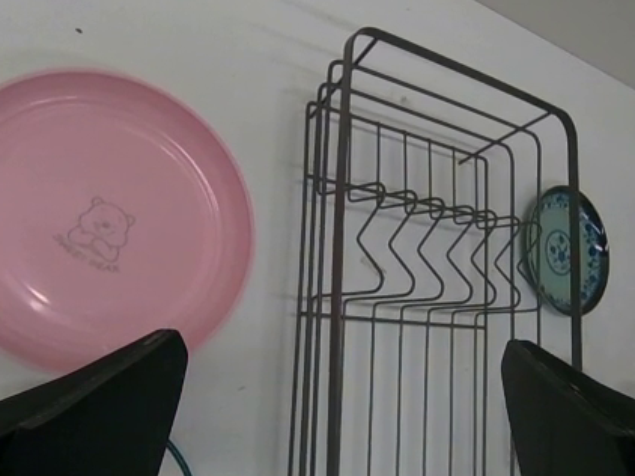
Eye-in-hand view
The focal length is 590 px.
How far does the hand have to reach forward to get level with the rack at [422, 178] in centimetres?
About 35.7 centimetres.

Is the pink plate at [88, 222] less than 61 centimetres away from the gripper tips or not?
Yes.

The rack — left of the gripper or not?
No.

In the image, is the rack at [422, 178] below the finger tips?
No.

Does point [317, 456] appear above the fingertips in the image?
No.

